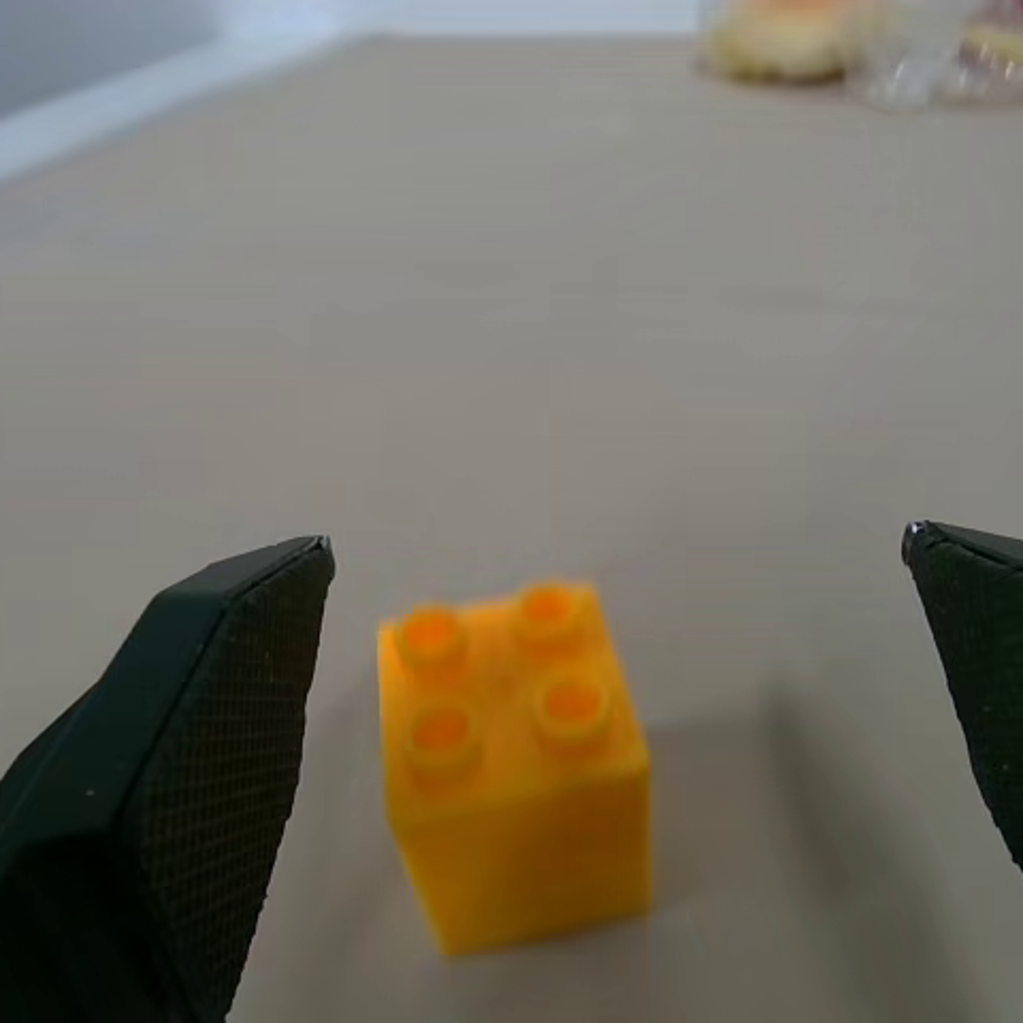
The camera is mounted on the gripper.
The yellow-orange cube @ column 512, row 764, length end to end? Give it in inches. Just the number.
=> 1.9
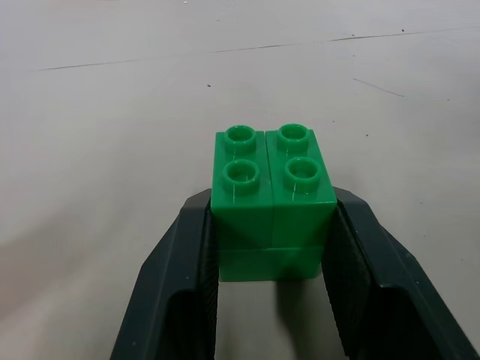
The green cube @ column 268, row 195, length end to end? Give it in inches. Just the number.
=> 1.8
